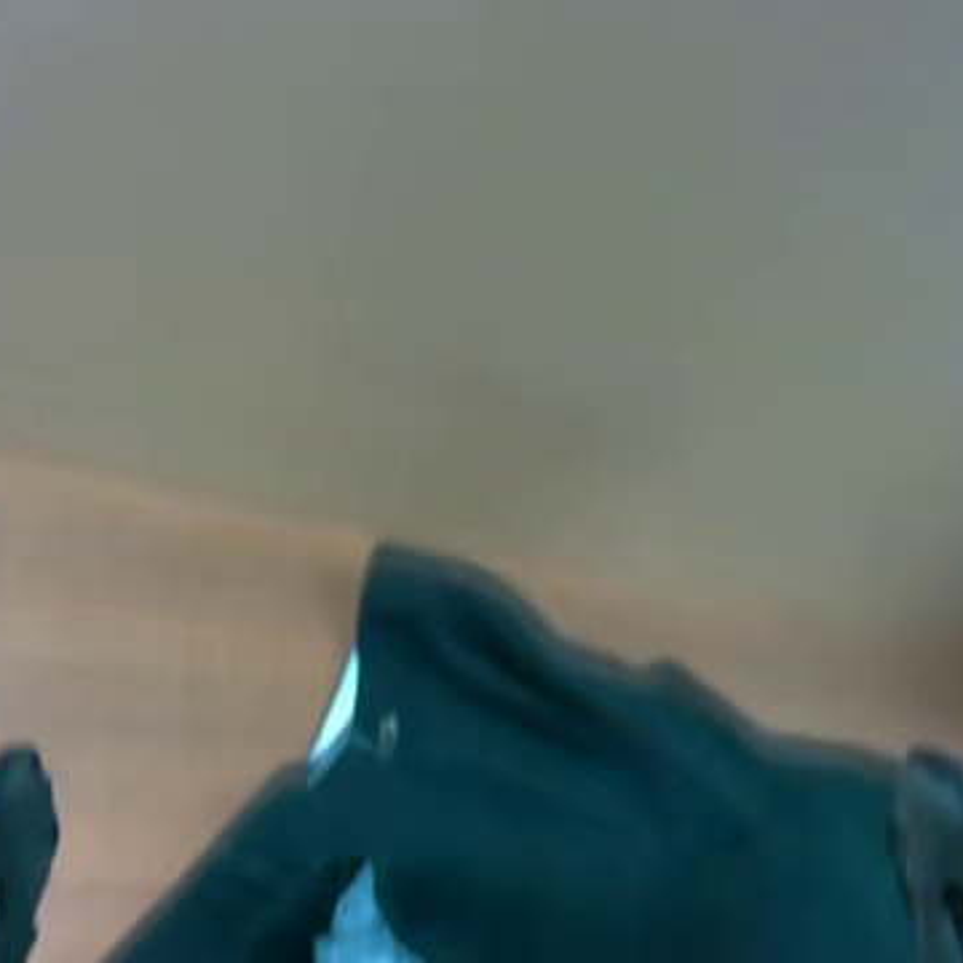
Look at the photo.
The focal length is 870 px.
### the dark fabric at (x=581, y=825) relative to the jaws, all three axes please
right by 5 cm, down by 30 cm, forward by 27 cm

